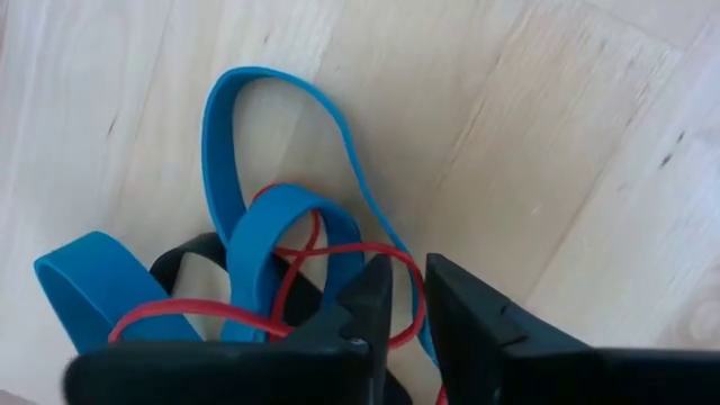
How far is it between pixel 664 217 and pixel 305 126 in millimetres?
117

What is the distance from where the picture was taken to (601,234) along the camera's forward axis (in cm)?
11.7

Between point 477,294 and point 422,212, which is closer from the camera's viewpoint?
point 477,294

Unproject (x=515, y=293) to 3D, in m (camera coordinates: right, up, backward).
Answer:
(0.052, -0.030, -0.123)

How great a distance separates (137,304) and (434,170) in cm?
9.1

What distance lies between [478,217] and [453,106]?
36 mm

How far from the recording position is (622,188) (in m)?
0.113

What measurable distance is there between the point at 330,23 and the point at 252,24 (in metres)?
0.022

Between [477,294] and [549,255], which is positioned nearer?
[477,294]

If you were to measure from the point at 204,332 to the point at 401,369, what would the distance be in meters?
0.071

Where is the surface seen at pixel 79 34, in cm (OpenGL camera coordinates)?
(-8.4, 5.1, -10.7)

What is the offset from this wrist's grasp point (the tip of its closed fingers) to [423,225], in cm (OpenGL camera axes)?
(0.9, 1.3, -0.9)

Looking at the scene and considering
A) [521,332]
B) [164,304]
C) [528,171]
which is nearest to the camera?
[521,332]

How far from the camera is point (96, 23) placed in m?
0.106

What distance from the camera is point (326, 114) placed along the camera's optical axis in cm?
11.0

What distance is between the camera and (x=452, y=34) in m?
0.103

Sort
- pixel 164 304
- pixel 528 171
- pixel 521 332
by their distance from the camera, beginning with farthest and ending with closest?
pixel 528 171, pixel 164 304, pixel 521 332

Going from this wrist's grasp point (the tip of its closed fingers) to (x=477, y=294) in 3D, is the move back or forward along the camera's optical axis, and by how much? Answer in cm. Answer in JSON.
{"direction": "back", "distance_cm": 3.3}

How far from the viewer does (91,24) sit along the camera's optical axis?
0.347 feet

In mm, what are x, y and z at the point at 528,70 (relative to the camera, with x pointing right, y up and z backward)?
(48, 39, -105)

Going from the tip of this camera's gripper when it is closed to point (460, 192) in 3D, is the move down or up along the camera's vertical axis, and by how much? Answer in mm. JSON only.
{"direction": "up", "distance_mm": 23}

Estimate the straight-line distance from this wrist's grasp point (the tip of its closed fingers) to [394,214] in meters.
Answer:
0.018

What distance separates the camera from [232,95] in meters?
0.108

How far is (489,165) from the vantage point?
4.44 inches

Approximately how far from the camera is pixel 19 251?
0.411 feet

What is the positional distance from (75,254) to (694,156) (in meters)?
0.179
